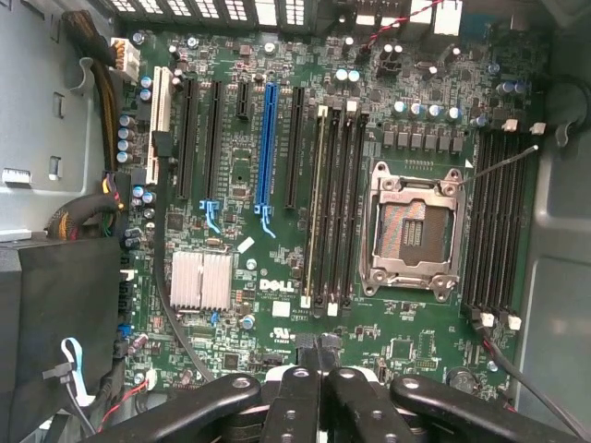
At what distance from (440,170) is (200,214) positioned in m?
0.188

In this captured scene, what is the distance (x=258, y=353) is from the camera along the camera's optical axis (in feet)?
0.937

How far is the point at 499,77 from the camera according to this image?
0.274 metres

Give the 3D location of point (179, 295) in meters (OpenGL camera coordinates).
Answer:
(-0.087, -0.053, -0.274)

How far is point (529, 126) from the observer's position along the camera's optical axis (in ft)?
0.850

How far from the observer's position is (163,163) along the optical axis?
0.863 feet

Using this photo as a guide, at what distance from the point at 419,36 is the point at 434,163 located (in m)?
0.094

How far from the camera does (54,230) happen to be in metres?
0.213

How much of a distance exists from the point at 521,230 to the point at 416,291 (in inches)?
3.69

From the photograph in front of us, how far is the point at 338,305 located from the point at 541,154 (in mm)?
194

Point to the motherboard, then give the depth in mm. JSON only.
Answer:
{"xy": [305, 176], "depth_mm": 279}

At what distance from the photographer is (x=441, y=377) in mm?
285

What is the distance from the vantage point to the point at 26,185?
0.200 m

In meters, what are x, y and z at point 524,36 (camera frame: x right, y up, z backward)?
(0.174, 0.144, -0.272)

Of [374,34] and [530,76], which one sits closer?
[374,34]

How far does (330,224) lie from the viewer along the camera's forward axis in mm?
279

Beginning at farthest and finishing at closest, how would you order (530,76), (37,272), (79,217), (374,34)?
(530,76) → (374,34) → (79,217) → (37,272)
